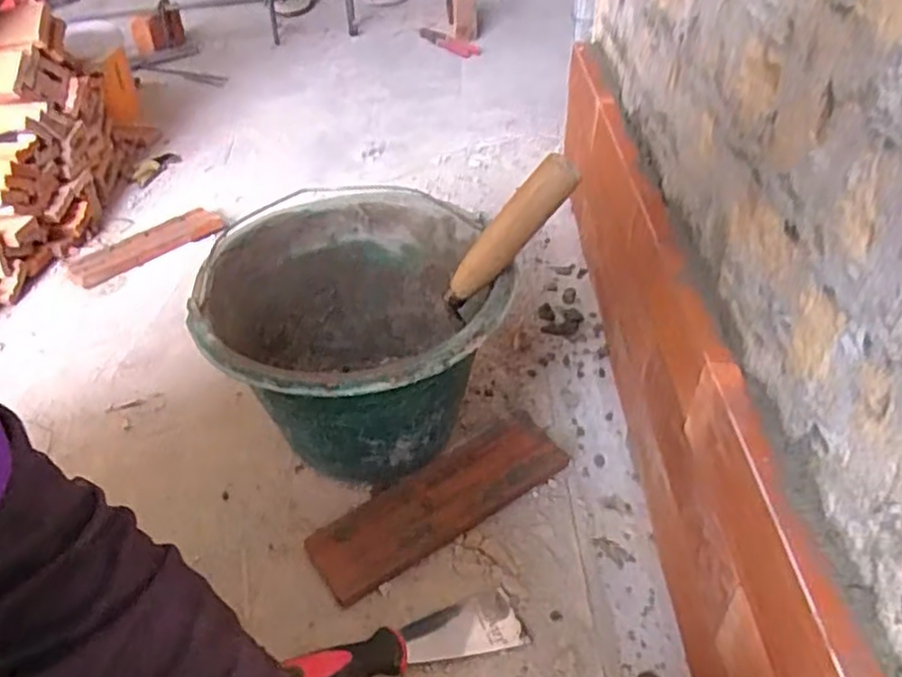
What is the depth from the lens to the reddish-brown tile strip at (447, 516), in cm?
59.2
